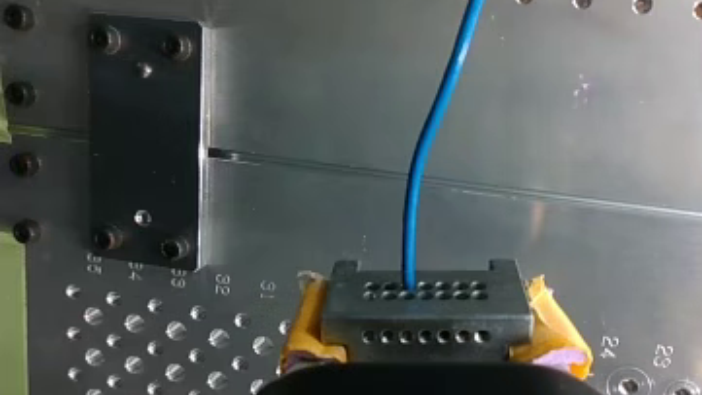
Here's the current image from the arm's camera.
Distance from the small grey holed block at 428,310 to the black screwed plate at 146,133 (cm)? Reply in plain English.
Just about 16.9 cm.

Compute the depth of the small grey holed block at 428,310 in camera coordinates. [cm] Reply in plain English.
Roughly 12.0 cm.

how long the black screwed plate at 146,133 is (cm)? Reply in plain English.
I make the black screwed plate at 146,133 about 9.9 cm.

